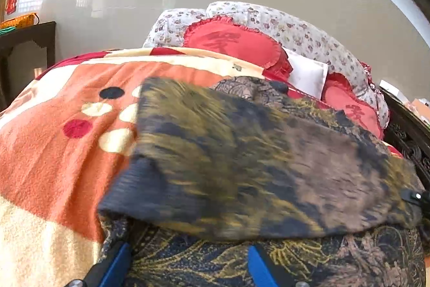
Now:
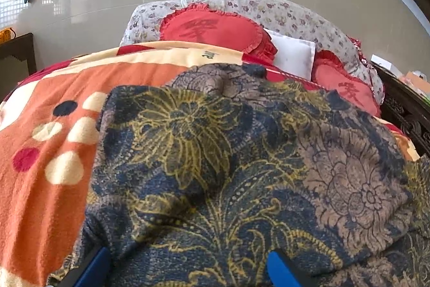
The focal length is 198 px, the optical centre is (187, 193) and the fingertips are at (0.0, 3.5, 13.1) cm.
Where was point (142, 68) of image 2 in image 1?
[183, 70]
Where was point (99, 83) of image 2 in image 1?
[145, 77]
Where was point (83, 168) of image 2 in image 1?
[137, 144]
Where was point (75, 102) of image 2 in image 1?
[122, 89]
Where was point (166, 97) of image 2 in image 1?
[204, 97]
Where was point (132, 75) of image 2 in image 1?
[175, 75]
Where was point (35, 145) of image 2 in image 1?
[86, 119]
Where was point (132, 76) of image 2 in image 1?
[175, 76]
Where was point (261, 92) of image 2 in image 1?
[284, 104]
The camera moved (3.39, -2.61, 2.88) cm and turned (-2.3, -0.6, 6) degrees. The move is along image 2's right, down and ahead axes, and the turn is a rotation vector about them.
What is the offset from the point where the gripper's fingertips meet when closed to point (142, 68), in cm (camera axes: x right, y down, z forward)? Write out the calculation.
Match in image 1: (183, 70)
Lens distortion: too large to triangulate
Depth by eye ~ 20.7 cm
Right of the camera ~ -5.6 cm
Down from the camera ~ -15.5 cm
From the fingertips = (right, down, depth) - fingertips = (-5.6, -15.5, 20.7) - (0.0, 3.5, 13.1) = (-5.6, -19.0, 7.6) cm
Between the fingers? no
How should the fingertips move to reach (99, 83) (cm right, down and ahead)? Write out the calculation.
Match in image 1: (145, 77)
Lens distortion: too large to triangulate
Depth by eye ~ 19.1 cm
Right of the camera ~ -10.4 cm
Down from the camera ~ -12.9 cm
From the fingertips = (right, down, depth) - fingertips = (-10.4, -12.9, 19.1) - (0.0, 3.5, 13.1) = (-10.4, -16.4, 6.0) cm
Between the fingers? no
